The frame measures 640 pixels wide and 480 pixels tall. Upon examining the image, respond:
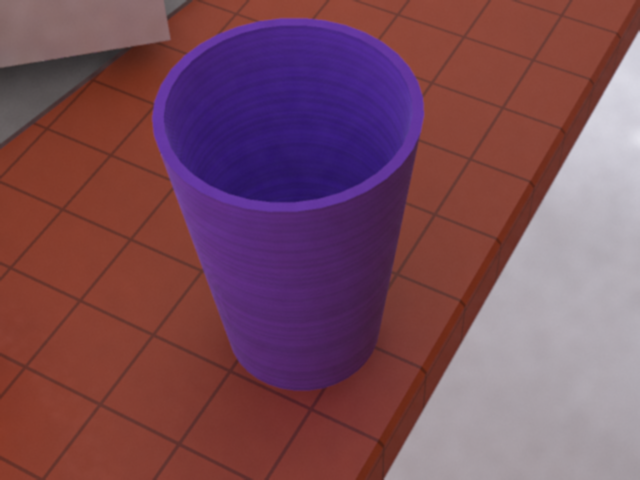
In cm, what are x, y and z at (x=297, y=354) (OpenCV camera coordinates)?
(-0.7, 3.5, 35.4)

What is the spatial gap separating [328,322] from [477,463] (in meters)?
1.004

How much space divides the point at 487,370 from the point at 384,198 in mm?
1104

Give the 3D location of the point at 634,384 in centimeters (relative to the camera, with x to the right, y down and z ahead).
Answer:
(36.6, 16.8, 136.1)

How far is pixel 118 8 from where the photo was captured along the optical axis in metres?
0.444

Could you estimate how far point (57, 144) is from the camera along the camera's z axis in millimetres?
447

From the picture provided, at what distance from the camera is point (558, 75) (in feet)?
1.517

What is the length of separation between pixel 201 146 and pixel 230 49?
0.098 ft

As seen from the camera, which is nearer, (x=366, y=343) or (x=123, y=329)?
(x=366, y=343)

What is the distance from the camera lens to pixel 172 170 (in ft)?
0.983

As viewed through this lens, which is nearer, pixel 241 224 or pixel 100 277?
pixel 241 224

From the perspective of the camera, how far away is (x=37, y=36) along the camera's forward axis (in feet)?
1.462

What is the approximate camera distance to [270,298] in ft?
1.072

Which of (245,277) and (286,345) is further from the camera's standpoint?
(286,345)

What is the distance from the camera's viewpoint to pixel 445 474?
129.6cm

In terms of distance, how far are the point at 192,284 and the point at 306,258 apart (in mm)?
104

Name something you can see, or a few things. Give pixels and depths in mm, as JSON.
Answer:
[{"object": "cup", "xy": [293, 146], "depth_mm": 364}]

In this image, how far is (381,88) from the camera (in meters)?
0.332
